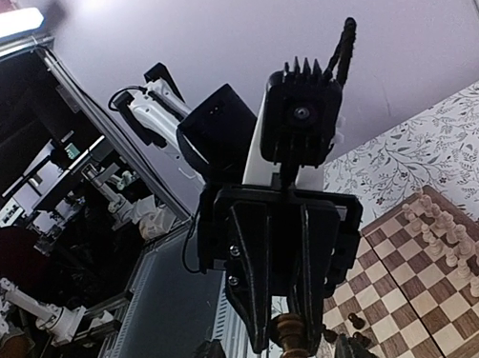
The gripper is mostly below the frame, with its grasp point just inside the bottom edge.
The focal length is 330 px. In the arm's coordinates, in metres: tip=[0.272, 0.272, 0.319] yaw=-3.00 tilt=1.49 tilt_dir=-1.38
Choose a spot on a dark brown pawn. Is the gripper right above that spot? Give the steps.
Dark brown pawn: at (291, 327)
Going straight down, the gripper lands: below the image
Offset right in the image ~ -0.007 m
Offset up in the image ~ 0.025 m
Image right, in the arm's axes = (cos(yaw), sin(yaw)) = (cos(-3.00), sin(-3.00)) = (-0.990, -0.141)
Image up, in the arm's axes = (-sin(yaw), cos(yaw)) = (0.141, -0.990)
Move = offset right * image right + offset up * image up = -0.007 * (-0.990, -0.141) + 0.025 * (0.141, -0.990) = (0.010, -0.024) m
Goal = tip + move = (0.272, 0.272) + (0.010, -0.024) = (0.282, 0.248) m
Length of the move = sqrt(0.010**2 + (-0.024)**2) = 0.026 m
Lined up (within 0.02 m)? 0.026 >= 0.02, so no
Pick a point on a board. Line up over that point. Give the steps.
Board: at (426, 327)
Going straight down, the gripper lands: below the image
Offset right in the image ~ 0.035 m
Offset up in the image ~ 0.147 m
Image right, in the arm's axes = (cos(yaw), sin(yaw)) = (cos(-3.00), sin(-3.00)) = (-0.990, -0.141)
Image up, in the arm's axes = (-sin(yaw), cos(yaw)) = (0.141, -0.990)
Move = offset right * image right + offset up * image up = 0.035 * (-0.990, -0.141) + 0.147 * (0.141, -0.990) = (-0.014, -0.150) m
Goal = tip + move = (0.272, 0.272) + (-0.014, -0.150) = (0.258, 0.122) m
Length of the move = sqrt((-0.014)**2 + (-0.150)**2) = 0.151 m
Lined up before moving (within 0.02 m)? 0.151 >= 0.02, so no
